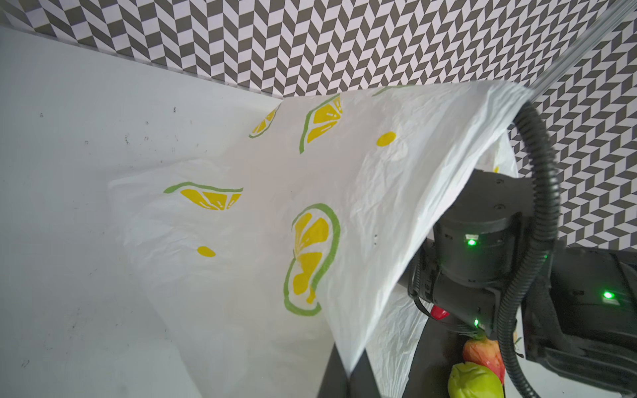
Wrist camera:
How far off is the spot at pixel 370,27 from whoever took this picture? 0.469 meters, roughly.
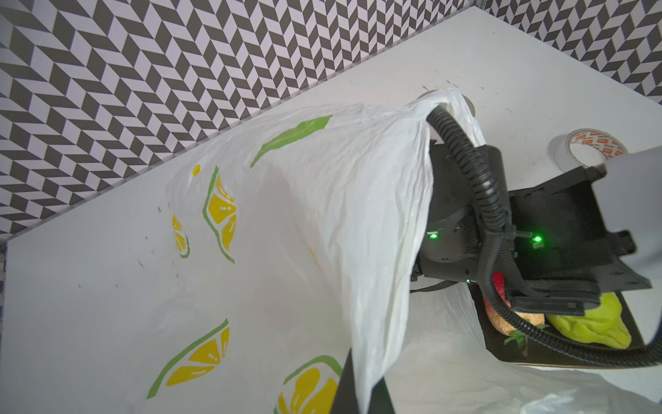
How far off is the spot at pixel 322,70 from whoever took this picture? 0.546 meters, roughly.
